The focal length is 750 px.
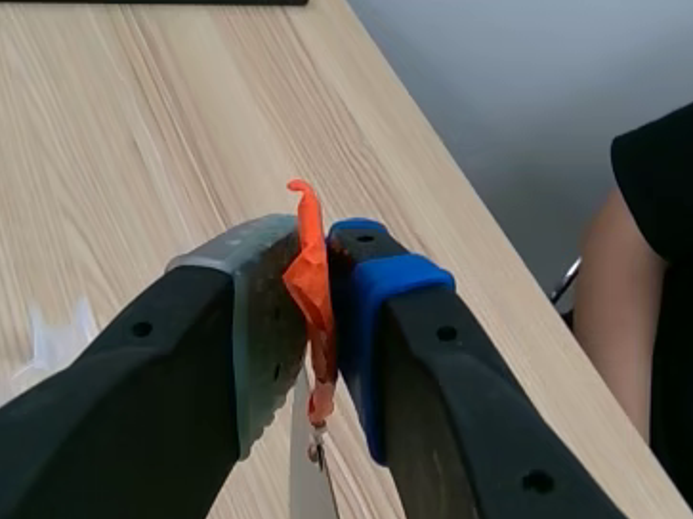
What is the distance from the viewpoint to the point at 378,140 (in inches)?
24.57

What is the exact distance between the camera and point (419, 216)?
23.10 inches

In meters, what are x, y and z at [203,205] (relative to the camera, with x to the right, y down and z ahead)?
(-0.099, -0.038, 0.527)

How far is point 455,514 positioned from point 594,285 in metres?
0.685

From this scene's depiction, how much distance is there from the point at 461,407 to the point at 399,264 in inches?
1.34

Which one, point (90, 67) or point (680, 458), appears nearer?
point (90, 67)

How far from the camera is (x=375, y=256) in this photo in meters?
0.110

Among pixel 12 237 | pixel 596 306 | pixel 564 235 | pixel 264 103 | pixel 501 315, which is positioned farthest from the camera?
pixel 564 235

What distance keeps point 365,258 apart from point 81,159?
0.451 m

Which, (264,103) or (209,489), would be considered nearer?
(209,489)

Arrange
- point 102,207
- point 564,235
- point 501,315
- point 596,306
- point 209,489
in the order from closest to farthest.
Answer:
point 209,489 → point 102,207 → point 501,315 → point 596,306 → point 564,235

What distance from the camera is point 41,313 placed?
0.445 metres

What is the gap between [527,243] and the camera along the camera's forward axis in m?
1.059

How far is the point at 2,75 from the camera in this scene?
21.18 inches

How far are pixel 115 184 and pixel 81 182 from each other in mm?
22

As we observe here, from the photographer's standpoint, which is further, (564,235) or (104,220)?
(564,235)

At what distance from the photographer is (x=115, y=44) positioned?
0.591m

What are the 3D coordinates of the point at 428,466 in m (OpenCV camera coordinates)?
(0.009, 0.023, 0.084)

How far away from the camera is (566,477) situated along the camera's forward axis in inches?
2.63

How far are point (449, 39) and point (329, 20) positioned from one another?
199 millimetres

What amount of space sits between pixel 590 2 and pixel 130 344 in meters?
0.805

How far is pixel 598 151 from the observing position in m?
0.921

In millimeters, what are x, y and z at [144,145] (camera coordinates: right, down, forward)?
(-144, -82, 541)
